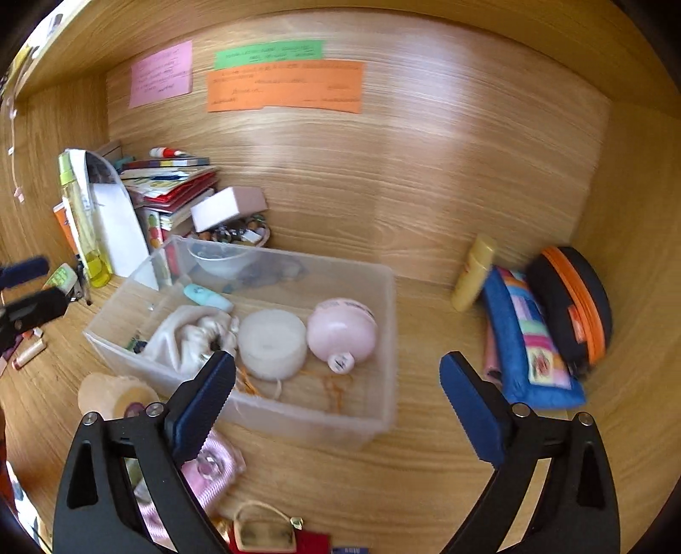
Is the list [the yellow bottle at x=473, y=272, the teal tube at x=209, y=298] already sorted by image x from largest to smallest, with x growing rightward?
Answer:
yes
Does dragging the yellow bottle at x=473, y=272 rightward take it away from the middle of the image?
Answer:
yes
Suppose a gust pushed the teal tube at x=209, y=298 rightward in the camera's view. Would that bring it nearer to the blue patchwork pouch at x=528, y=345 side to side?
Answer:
yes
